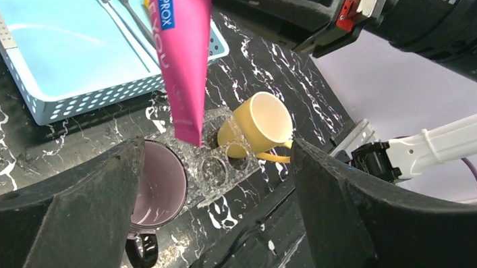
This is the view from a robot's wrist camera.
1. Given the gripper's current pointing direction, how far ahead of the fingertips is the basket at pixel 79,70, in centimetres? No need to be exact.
21 centimetres
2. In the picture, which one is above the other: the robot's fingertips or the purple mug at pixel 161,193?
the robot's fingertips
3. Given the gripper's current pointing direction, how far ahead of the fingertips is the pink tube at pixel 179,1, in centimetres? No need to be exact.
5 centimetres
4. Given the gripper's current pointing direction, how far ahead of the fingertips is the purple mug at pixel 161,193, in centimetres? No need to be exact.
6 centimetres
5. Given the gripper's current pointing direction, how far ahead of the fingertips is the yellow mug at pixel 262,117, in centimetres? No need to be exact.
18 centimetres
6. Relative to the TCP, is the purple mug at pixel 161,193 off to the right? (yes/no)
no
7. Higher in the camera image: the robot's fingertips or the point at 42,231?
the robot's fingertips
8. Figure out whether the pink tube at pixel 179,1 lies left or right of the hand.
left
